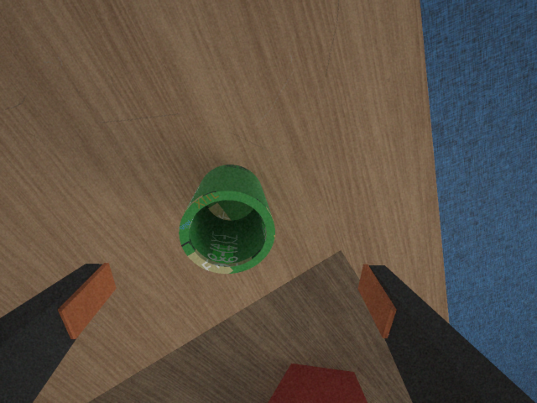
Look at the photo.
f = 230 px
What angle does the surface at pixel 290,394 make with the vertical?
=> 0 degrees
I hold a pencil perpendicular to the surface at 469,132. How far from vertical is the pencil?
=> 0 degrees
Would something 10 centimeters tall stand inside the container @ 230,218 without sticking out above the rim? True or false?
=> false
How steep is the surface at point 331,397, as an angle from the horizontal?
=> 90 degrees
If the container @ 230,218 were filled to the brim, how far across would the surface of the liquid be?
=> 4 centimeters
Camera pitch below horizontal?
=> 66 degrees
